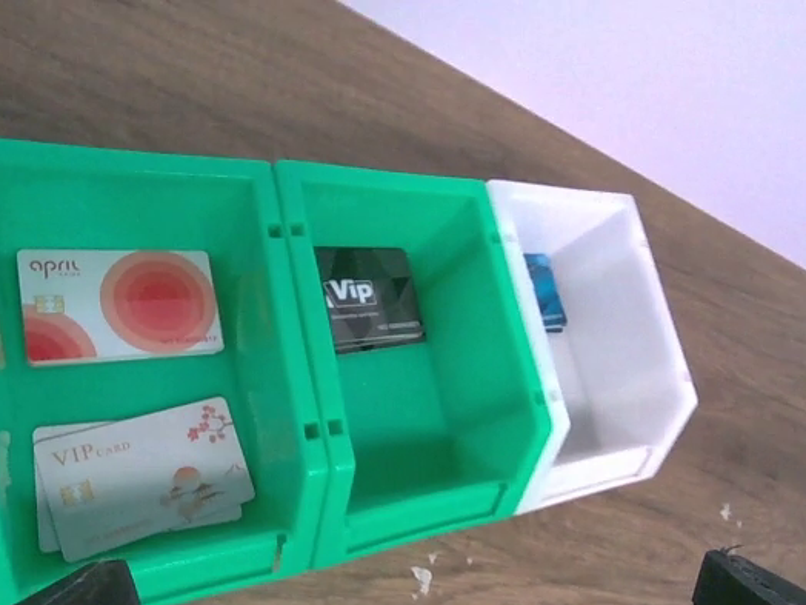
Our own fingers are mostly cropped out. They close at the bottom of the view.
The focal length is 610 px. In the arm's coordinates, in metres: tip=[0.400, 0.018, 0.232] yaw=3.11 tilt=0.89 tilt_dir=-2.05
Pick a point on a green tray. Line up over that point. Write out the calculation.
Green tray: at (434, 427)
Spot straight below the gripper: (207, 594)
Offset right in the image: about 0.127 m
Offset up in the image: about 0.094 m
Image right, in the arm's axes = (cos(yaw), sin(yaw)) = (cos(3.11), sin(3.11)) = (-1.000, 0.032)
Image up, in the arm's axes = (-sin(yaw), cos(yaw)) = (-0.032, -1.000)
Move = offset right * image right + offset up * image up = 0.127 * (-1.000, 0.032) + 0.094 * (-0.032, -1.000) = (-0.130, -0.090) m
Target = tip + move = (0.400, 0.018) + (-0.130, -0.090) = (0.270, -0.072) m
Length of the move = sqrt((-0.130)^2 + (-0.090)^2) = 0.158 m
Already lined up (within 0.02 m)? 0.158 >= 0.02, so no
